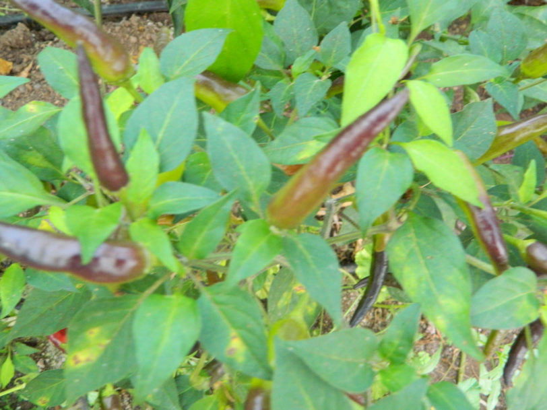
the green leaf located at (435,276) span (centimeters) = 7.5
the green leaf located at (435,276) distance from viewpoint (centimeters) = 35.1
